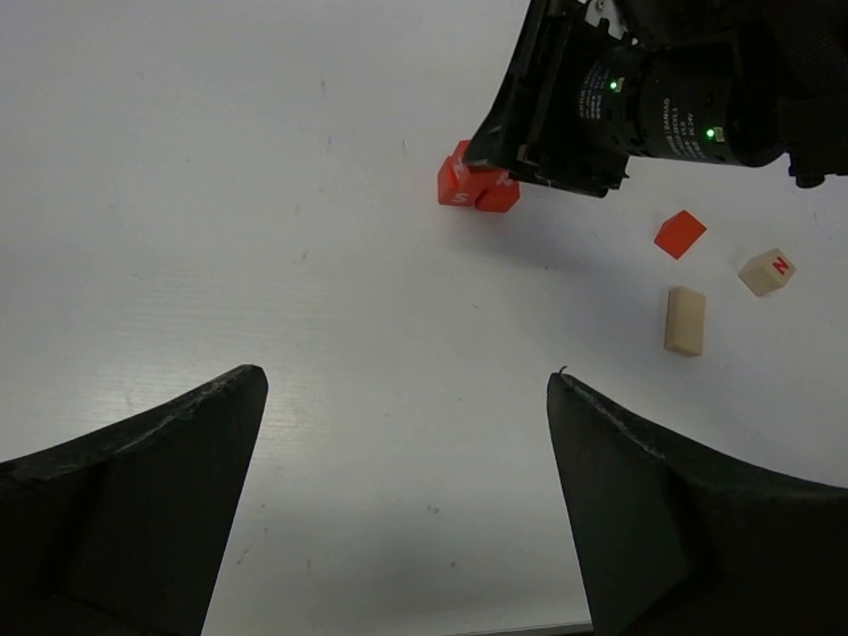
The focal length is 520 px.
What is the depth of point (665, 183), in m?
0.516
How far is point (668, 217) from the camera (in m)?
0.505
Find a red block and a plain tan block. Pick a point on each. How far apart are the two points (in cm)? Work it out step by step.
Red block: at (681, 231), depth ≈ 48.2 cm
Plain tan block: at (687, 305), depth ≈ 46.9 cm
Offset across the image ≈ 7.0 cm
Depth offset = 48.2 - 46.9 = 1.3 cm
Straight-line distance = √(offset across the image² + depth offset²) = √(7.0² + 1.3²) = 7.1 cm
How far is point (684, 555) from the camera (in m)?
0.070
